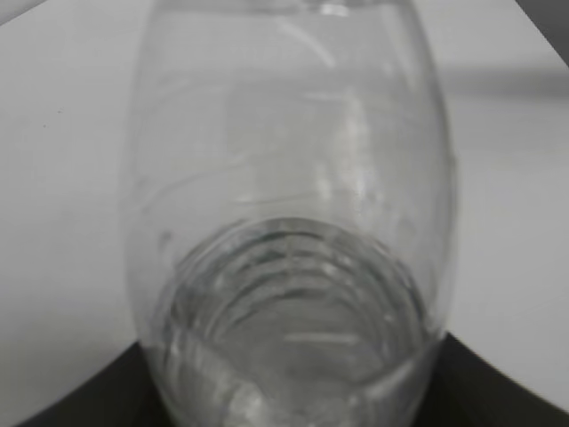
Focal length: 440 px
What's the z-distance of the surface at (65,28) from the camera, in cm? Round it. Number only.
44
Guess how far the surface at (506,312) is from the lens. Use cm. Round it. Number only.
17
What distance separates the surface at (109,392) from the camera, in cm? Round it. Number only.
8
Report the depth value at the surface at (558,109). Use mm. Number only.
296
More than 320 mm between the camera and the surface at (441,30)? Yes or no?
Yes.
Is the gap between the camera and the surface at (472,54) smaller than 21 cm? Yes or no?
No.
